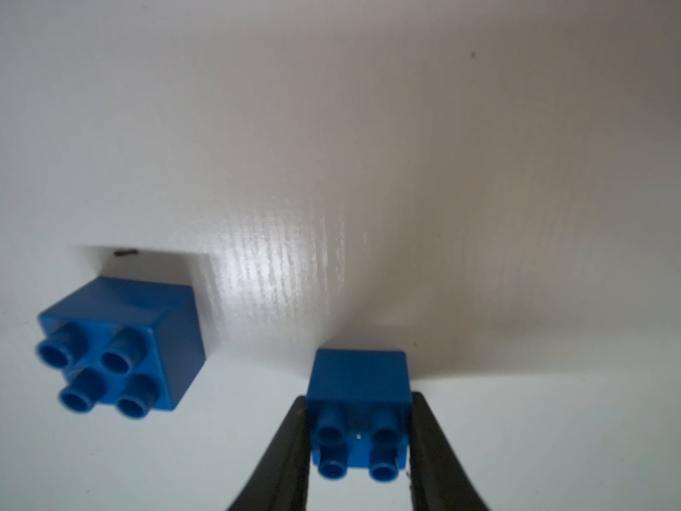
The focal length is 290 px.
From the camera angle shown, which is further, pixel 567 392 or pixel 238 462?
pixel 238 462

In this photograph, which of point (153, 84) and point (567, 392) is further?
point (567, 392)

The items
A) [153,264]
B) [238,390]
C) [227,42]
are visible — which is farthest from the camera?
[238,390]

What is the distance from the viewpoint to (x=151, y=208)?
84mm

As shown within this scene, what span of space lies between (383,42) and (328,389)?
8.6cm

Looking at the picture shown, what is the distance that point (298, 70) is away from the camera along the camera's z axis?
0.068 m

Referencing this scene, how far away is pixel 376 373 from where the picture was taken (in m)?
0.091

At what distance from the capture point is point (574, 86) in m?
0.066

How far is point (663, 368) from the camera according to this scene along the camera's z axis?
0.099 metres

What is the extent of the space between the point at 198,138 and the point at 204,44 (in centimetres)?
2.0

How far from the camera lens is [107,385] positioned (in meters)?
0.086

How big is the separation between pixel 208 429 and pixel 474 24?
0.514 ft

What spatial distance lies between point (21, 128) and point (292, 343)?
3.60 inches

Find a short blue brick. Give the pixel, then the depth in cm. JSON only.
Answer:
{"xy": [357, 375], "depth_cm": 9.0}

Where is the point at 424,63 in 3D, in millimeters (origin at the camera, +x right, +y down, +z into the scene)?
(20, -42, 66)

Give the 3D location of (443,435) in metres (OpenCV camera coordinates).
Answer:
(0.027, 0.044, 0.075)

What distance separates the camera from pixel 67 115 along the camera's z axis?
0.074 meters

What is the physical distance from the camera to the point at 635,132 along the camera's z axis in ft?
0.227
